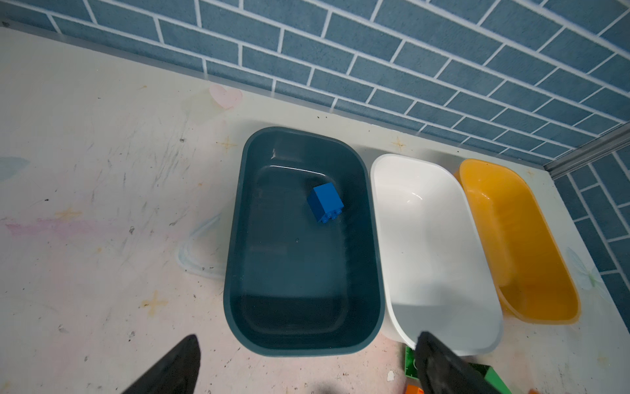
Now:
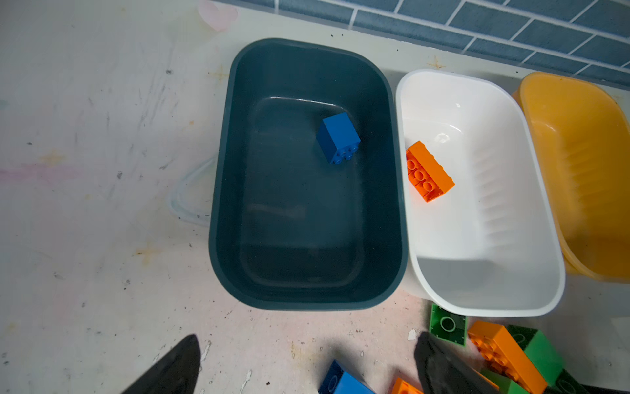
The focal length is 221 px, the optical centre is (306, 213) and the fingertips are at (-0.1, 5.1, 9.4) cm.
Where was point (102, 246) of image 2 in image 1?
[110, 298]
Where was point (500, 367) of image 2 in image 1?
out of view
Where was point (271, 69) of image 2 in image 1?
[274, 147]
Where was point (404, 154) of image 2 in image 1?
[377, 218]
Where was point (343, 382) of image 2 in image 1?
out of view
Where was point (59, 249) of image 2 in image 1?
[66, 301]
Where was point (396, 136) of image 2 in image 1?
[372, 205]
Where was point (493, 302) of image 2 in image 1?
[453, 342]
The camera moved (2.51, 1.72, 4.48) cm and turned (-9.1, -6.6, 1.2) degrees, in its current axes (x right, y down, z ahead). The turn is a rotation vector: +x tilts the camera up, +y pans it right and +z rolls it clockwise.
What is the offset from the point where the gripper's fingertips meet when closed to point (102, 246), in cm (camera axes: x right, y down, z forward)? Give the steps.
Match in image 1: (110, 298)
Lens distortion: small
Without the rotation = (110, 298) rotated by (9.1, 6.6, -1.2) degrees = (160, 258)
Disparity in x = 160 - 102 = 58 px
Pixels from centre = 160 - 306 = -146 px
Depth = (focal length · move right - pixels from centre · move ahead) / disparity = (221 · 2.51 - (-146) · 4.48) / 58 = (554.71 - (-654.08)) / 58 = 1208.79 / 58 = 20.8 cm
Right of the camera ≈ -19.2 cm
Down from the camera ≈ 2.8 cm
From the fingertips = (right, down, depth) - fingertips = (-19.2, 2.8, 20.8) - (-0.1, 5.1, 9.4) = (-19.1, -2.3, 11.4) cm
Between the fingers? no
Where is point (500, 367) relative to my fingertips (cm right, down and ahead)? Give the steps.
Match in image 1: out of view, so can't triangulate
Depth by eye ≈ 23.0 cm
Right of the camera ≈ 20.3 cm
Down from the camera ≈ 14.9 cm
From the fingertips = (right, down, depth) - fingertips = (20.3, 14.9, 23.0) - (-0.1, 5.1, 9.4) = (20.4, 9.8, 13.6) cm
Between the fingers? no
